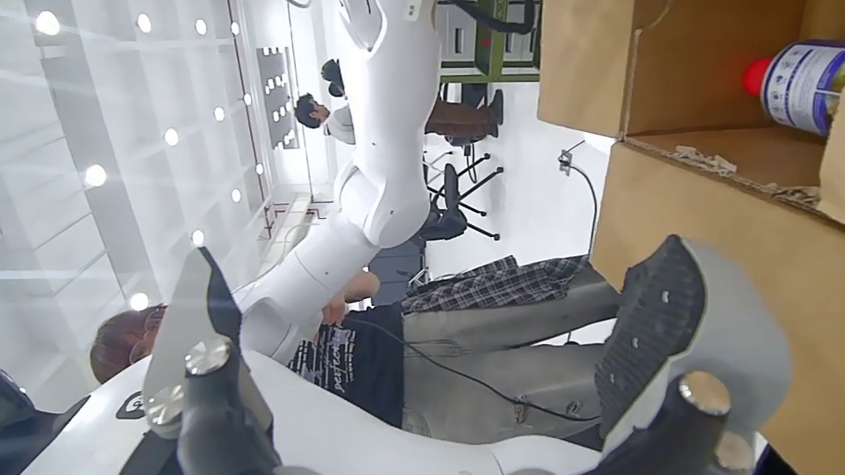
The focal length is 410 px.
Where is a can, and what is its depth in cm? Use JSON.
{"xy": [807, 84], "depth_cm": 26.1}
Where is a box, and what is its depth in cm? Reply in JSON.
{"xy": [711, 4], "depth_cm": 30.9}
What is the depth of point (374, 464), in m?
0.385
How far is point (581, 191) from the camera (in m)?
1.943
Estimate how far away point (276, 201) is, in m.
6.593
